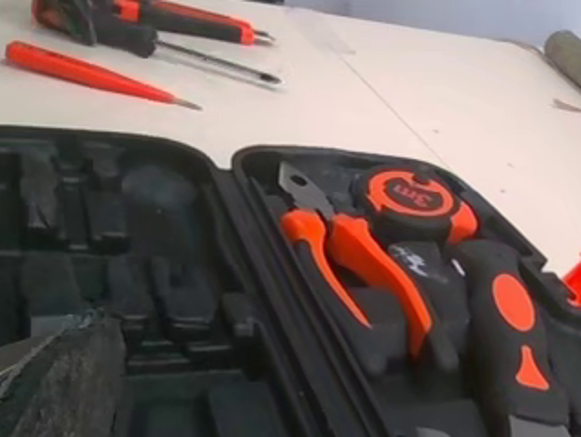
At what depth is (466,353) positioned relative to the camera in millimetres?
280

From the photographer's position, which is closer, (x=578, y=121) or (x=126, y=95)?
(x=126, y=95)

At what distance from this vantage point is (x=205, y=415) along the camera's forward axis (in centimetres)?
23.1

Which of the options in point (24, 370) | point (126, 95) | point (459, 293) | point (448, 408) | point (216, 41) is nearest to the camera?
point (24, 370)

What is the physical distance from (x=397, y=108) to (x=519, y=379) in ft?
1.15

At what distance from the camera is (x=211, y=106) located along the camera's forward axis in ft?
1.60

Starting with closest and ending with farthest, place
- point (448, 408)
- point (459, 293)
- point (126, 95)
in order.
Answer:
point (448, 408) → point (459, 293) → point (126, 95)

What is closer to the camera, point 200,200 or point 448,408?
point 448,408

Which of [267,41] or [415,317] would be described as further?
[267,41]

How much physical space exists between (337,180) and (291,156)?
0.03m

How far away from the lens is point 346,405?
0.24 metres

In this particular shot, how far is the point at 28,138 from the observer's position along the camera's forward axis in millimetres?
346

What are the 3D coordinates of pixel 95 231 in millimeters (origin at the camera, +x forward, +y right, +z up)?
(299, -80, -5)

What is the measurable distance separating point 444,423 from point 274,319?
0.07 meters

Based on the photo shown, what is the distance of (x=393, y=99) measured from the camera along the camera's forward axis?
23.44 inches

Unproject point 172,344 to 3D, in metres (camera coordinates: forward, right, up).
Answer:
(0.254, -0.042, -0.045)

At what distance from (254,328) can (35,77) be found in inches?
11.09

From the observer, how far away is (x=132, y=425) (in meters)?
0.22

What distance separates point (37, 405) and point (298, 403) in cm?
17.0

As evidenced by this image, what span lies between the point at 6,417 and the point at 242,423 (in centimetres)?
16.9

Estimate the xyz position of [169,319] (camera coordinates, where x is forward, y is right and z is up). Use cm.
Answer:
(25.8, -4.4, -3.6)

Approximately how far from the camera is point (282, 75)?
577mm

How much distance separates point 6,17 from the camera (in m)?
0.54
